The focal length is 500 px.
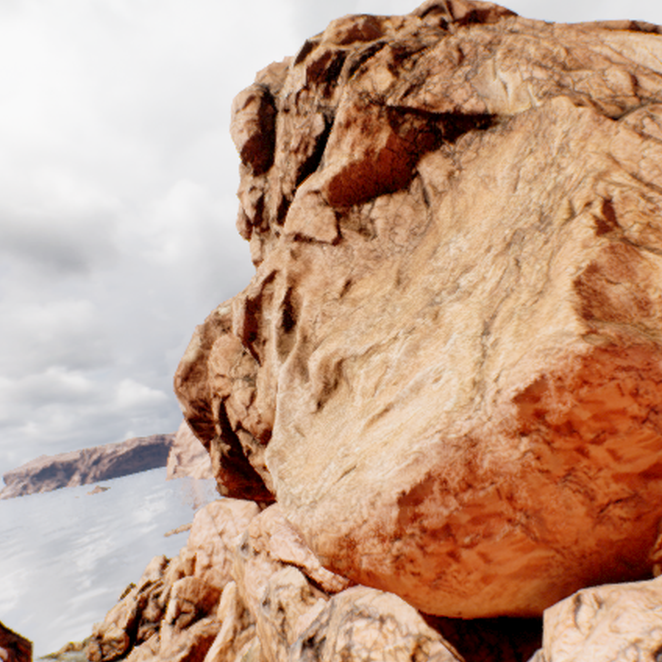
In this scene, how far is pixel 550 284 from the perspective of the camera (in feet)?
36.2

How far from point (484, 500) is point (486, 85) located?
48.8 feet

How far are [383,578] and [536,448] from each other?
4.06 metres

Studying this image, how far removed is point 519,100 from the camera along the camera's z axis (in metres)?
17.4

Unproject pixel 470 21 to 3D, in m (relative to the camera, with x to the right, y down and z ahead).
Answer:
(7.20, -16.04, 26.13)

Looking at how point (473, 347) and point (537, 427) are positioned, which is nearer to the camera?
point (537, 427)

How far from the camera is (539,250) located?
39.8ft

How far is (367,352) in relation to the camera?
44.1 feet

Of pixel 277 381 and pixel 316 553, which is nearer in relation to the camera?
pixel 316 553

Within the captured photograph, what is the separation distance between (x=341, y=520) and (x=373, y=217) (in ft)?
35.9

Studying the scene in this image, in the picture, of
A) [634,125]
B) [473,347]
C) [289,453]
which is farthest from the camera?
[634,125]

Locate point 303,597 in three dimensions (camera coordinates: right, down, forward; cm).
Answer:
(-144, 1378, 2573)

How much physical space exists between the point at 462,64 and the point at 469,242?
8.97 meters

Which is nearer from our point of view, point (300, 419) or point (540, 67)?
point (300, 419)

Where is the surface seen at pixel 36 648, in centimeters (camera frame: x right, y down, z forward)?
(-2956, 3187, 4931)

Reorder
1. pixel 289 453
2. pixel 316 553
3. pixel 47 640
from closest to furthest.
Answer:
pixel 316 553 → pixel 289 453 → pixel 47 640

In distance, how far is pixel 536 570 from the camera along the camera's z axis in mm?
10500

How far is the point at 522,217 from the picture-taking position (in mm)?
13555

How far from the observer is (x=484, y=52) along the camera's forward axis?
19095mm

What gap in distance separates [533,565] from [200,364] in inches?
1091

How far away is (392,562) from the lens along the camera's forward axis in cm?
1001

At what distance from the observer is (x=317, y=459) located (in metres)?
12.2

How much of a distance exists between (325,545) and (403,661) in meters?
3.89
